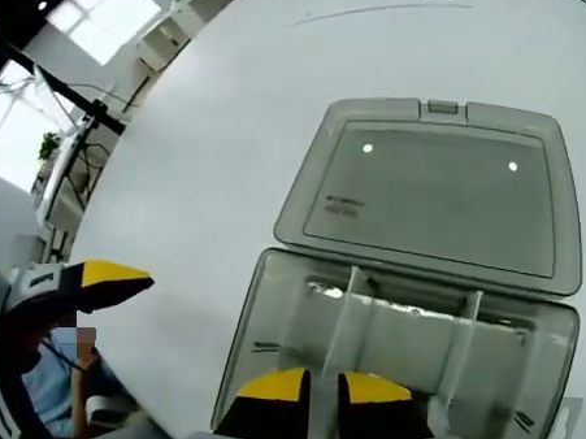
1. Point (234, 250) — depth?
223 millimeters
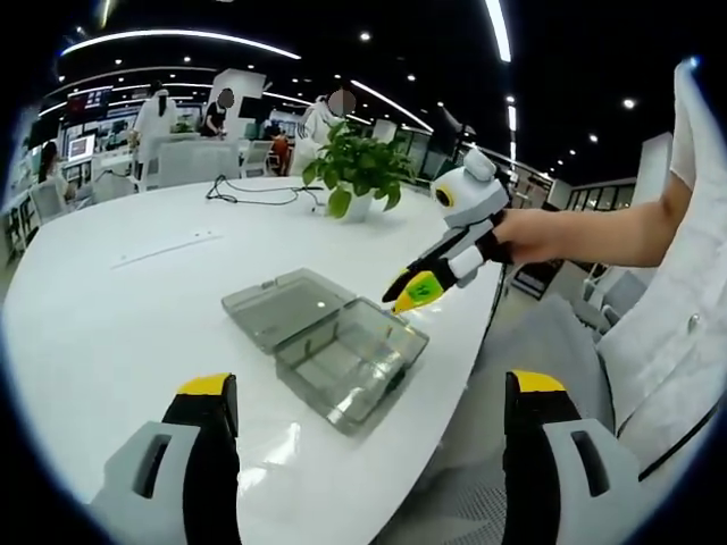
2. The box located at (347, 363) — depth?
285 millimeters
